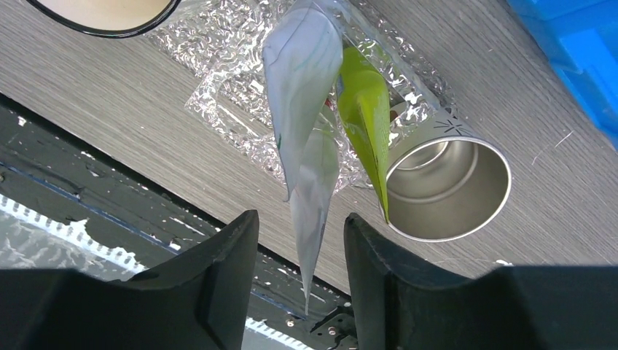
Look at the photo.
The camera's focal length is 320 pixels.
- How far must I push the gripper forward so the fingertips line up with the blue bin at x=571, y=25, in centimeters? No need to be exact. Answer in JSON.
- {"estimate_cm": 8}
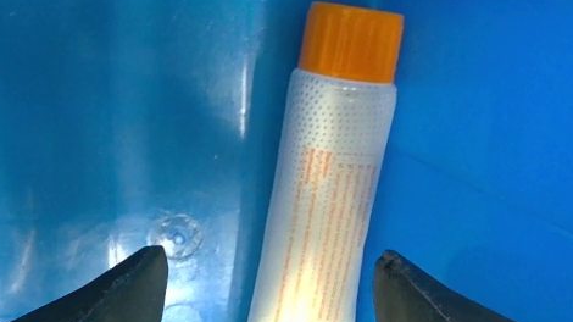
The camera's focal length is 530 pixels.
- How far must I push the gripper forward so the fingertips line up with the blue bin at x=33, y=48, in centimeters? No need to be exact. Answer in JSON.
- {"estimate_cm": 4}
